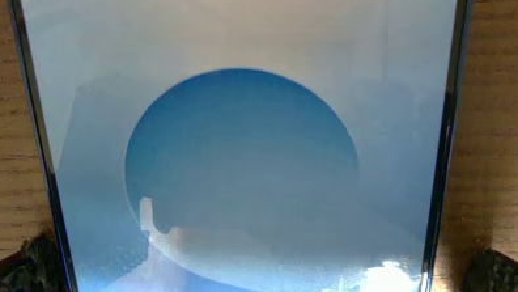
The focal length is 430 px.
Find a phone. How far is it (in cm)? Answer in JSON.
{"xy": [241, 18], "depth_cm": 7.5}
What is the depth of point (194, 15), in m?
0.07
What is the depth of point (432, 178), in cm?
8.6
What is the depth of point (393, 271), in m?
0.09
